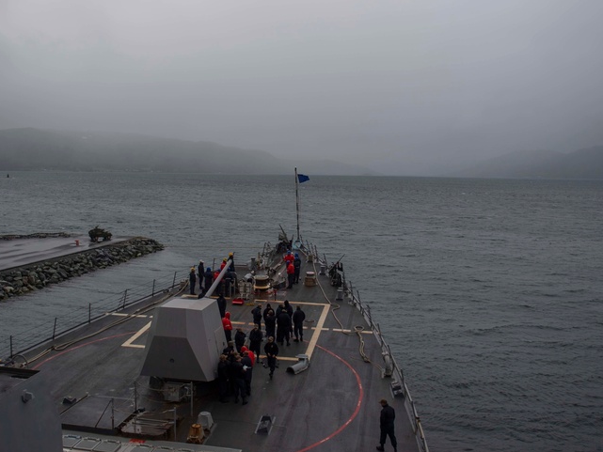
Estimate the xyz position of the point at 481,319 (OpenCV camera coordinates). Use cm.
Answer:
(1088, 563, 3573)

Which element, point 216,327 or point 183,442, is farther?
point 216,327

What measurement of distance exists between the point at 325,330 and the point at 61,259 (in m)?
32.9

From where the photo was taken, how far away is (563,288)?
1787 inches

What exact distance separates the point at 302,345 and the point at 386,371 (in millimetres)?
3657

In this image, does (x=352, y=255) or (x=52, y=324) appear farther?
(x=352, y=255)

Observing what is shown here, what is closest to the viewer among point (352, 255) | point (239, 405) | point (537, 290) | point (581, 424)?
point (239, 405)

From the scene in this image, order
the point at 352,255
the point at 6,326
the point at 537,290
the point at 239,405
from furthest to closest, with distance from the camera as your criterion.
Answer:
1. the point at 352,255
2. the point at 537,290
3. the point at 6,326
4. the point at 239,405

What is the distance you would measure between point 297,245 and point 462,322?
36.2 feet

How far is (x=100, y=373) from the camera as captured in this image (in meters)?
15.9

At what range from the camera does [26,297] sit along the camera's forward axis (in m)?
37.9

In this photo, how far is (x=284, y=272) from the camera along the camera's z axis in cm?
3109

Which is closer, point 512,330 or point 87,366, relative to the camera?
point 87,366

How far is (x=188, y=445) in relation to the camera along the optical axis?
1058 centimetres

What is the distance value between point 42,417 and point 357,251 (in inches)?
2239

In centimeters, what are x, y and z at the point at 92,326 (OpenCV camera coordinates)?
(-761, 366, 2054)

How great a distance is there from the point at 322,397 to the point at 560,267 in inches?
1800

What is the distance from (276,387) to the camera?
615 inches

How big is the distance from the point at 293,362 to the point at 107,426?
6.66 metres

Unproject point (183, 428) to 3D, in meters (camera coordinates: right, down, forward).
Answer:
(-2.61, 4.47, 12.70)

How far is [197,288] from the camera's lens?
29008 millimetres

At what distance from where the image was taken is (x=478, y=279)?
47.7 meters

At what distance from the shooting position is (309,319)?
22201mm
